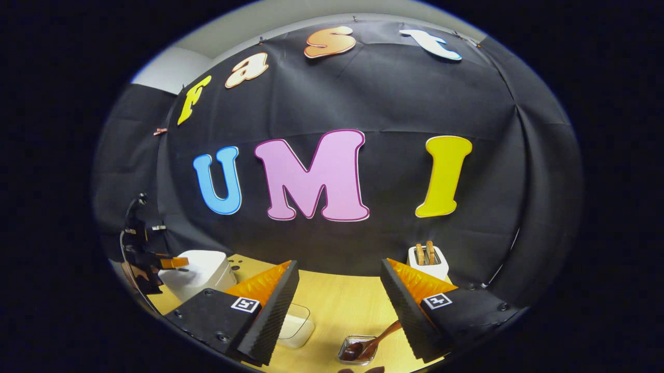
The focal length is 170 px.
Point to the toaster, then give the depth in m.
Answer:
(428, 268), 0.399 m

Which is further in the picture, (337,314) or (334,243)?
(334,243)

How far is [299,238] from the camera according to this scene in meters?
0.595

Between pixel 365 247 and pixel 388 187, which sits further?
pixel 365 247

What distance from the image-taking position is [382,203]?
0.500 metres

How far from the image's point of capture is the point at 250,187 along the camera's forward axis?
0.556 meters

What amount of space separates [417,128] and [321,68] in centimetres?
39.3

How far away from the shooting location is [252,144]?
51.8cm

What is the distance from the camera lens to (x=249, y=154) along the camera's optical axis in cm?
52.6

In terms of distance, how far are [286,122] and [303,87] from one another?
0.504ft

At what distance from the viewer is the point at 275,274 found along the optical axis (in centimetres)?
11.5

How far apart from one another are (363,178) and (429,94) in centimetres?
38.3

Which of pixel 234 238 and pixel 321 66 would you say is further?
pixel 234 238

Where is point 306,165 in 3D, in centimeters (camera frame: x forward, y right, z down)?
(49.7, -8.3, -9.1)

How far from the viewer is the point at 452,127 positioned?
38.5cm

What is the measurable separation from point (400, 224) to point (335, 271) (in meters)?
0.363

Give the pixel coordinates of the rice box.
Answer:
(295,325)

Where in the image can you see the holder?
(371, 358)

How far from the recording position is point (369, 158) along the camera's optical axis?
466mm

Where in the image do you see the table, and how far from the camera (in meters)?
(342, 296), 0.502 meters

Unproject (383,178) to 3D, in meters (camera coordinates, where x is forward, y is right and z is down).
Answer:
(0.476, 0.148, -0.042)
